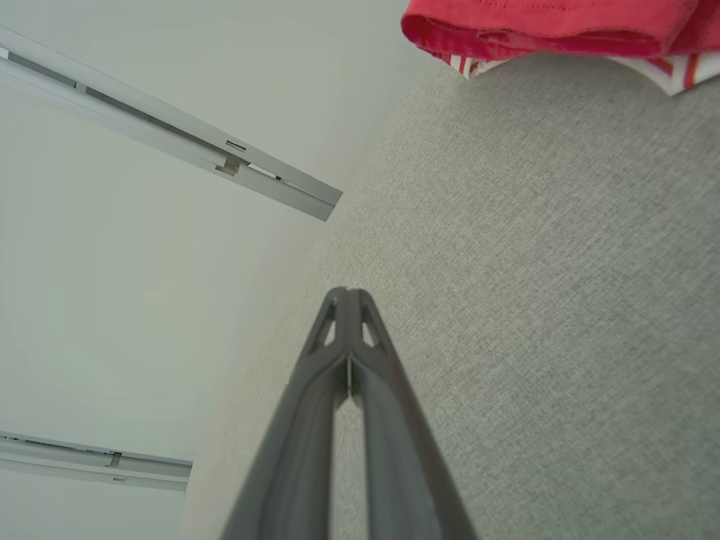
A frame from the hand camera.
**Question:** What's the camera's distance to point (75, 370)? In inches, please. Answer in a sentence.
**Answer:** From the lens, point (75, 370) is about 33.3in away.

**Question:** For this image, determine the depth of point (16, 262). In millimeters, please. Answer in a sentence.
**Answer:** Point (16, 262) has a depth from the camera of 686mm.

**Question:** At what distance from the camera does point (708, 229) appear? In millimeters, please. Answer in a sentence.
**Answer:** Relative to the camera, point (708, 229) sits at a depth of 121mm.

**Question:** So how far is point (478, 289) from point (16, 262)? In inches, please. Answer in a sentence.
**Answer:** As the crow flies, point (478, 289) to point (16, 262) is 35.4in.

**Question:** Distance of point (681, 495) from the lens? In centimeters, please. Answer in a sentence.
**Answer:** Point (681, 495) sits 10.8cm from the camera.

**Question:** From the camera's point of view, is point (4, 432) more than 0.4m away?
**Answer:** yep

